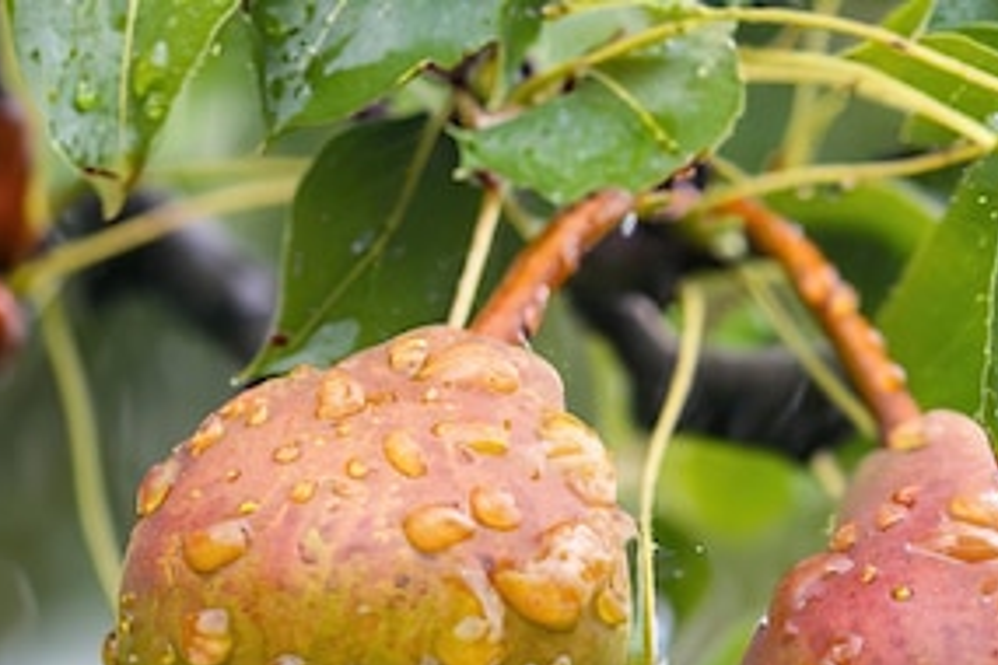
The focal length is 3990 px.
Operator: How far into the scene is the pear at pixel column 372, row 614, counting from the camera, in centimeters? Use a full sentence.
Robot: The estimated depth of the pear at pixel column 372, row 614 from the camera is 38.2 centimeters.
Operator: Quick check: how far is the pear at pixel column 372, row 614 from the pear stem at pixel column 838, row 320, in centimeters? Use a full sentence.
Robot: The pear at pixel column 372, row 614 and the pear stem at pixel column 838, row 320 sit about 9.6 centimeters from each other.
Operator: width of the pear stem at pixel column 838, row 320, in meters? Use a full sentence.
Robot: The physical width of the pear stem at pixel column 838, row 320 comes out to 0.005 meters.
